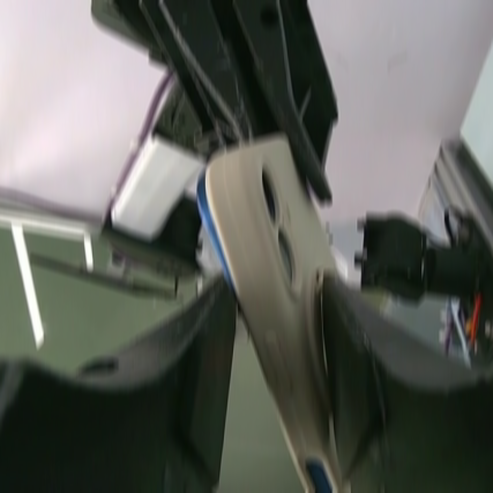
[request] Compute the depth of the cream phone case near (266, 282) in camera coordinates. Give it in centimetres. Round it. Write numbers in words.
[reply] eleven centimetres
